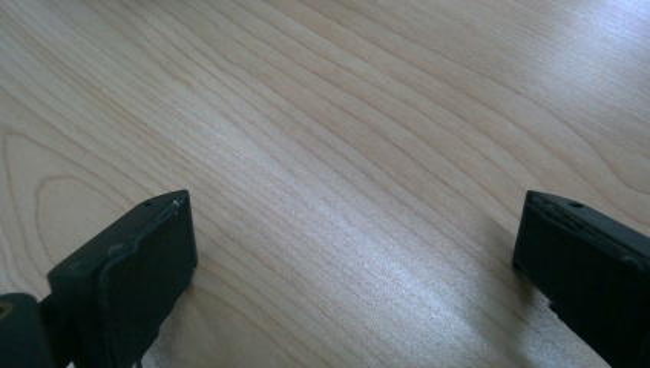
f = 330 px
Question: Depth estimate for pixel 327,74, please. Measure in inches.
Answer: Approximately 5.1in.

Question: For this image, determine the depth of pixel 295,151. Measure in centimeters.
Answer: It's roughly 11.5cm from the lens.

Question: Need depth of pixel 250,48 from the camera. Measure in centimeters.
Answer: Depth: 13.7cm.

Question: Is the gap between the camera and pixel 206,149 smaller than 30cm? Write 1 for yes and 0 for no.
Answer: 1

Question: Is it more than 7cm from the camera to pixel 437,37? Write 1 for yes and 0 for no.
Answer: 1

